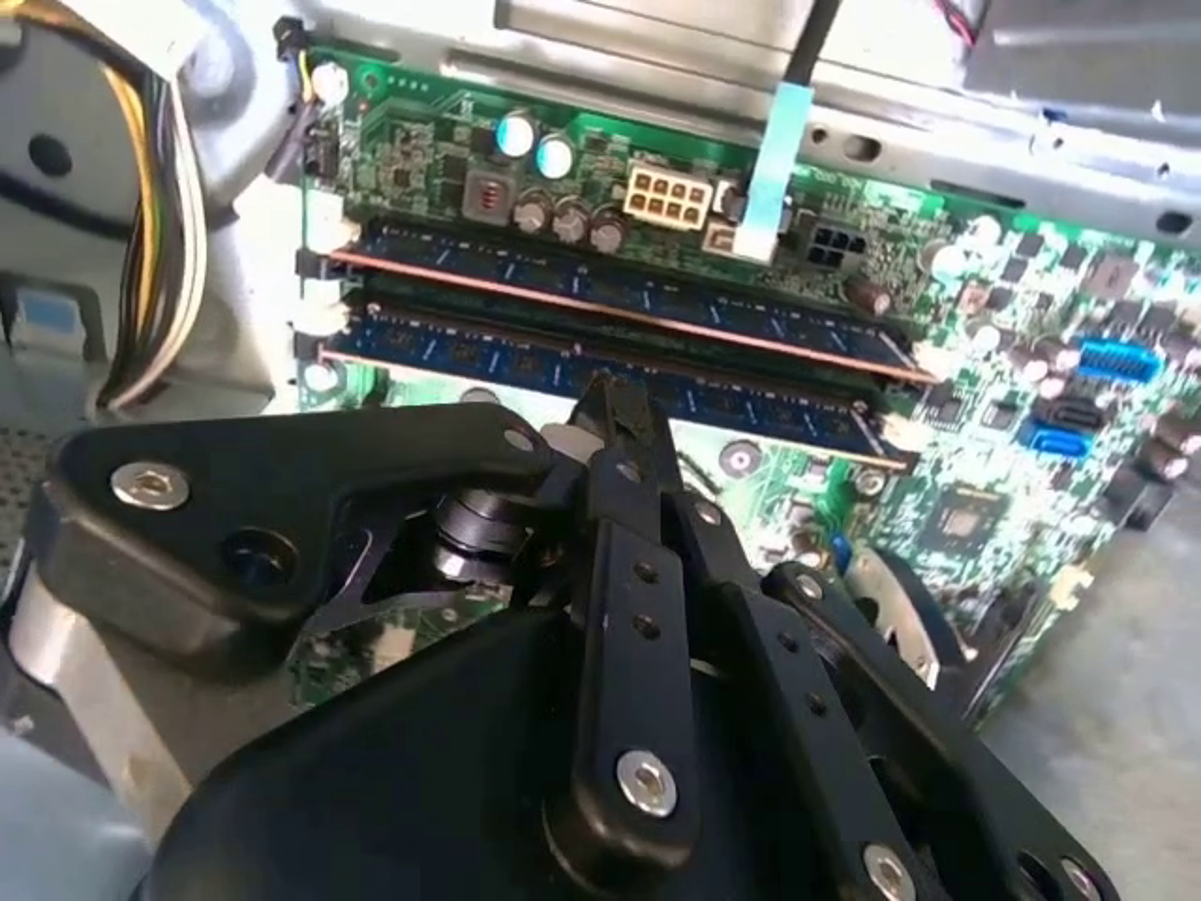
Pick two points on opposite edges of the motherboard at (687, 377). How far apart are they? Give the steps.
Physical size ≈ 22.9 cm
Edges: (348, 294), (1170, 496)
Size in pixels = √((1170 - 348)² + (496 - 294)²) = 846 px
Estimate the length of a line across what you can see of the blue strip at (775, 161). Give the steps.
Physical size ≈ 3.6 cm
Edges: (750, 258), (795, 86)
Size in pixels = √((795 - 750)² + (258 - 86)²) = 178 px
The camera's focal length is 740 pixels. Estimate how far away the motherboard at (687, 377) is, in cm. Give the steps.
Distance = focal length × physical size / size in pixels = 740 × 22.9 / 846 = 20.0 cm
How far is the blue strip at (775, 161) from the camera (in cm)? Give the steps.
Distance = focal length × physical size / size in pixels = 740 × 3.6 / 178 = 15.0 cm
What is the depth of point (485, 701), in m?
0.07
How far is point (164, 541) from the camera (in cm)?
6.4
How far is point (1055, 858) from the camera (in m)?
0.08
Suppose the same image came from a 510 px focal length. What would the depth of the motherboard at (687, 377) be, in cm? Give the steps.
Distance = focal length × physical size / size in pixels = 510 × 22.9 / 846 = 13.8 cm
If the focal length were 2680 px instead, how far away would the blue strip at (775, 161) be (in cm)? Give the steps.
Distance = focal length × physical size / size in pixels = 2680 × 3.6 / 178 = 54.2 cm
